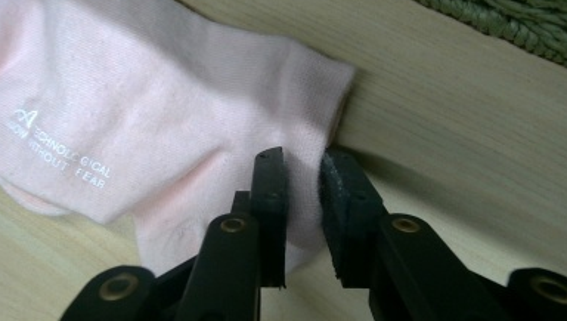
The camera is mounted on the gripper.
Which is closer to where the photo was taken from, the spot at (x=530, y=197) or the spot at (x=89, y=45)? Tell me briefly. Should be the spot at (x=89, y=45).
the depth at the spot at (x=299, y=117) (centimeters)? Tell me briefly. Approximately 9.0 cm.
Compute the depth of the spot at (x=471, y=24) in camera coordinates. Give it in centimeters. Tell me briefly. Maybe 10.7 cm.
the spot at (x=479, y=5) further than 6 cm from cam yep
